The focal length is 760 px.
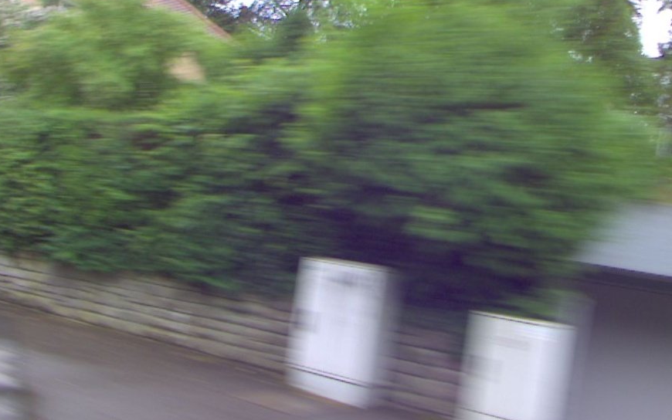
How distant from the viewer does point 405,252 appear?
745 cm

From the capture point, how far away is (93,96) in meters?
11.5

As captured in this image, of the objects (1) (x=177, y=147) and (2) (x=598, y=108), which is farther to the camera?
(1) (x=177, y=147)

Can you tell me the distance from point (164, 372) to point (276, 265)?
1.65 meters

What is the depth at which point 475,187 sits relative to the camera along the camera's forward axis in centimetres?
616

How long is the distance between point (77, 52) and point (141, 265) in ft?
12.7

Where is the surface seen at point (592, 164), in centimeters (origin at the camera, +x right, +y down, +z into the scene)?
(210, -36, 619)

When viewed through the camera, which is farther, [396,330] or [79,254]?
[79,254]

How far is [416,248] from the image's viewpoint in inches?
288

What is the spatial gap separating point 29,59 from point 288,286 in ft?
20.2

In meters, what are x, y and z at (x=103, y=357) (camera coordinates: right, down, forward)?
(-2.41, 1.48, 7.99)

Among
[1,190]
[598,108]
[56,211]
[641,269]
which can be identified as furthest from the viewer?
[1,190]

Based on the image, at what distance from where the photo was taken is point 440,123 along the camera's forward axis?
21.0 feet

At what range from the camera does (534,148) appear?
597cm

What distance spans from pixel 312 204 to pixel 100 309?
3.78m

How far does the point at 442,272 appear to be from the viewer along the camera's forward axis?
7.50m

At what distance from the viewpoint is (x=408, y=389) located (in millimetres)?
7202

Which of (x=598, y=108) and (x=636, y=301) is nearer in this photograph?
(x=598, y=108)

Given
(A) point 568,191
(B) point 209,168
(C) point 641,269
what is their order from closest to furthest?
1. (A) point 568,191
2. (C) point 641,269
3. (B) point 209,168

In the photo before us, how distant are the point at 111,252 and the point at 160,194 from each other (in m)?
1.26

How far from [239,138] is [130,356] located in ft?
8.30

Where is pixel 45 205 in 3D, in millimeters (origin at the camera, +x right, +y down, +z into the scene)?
(-4021, -41, 10885)

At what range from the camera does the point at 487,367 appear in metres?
6.29
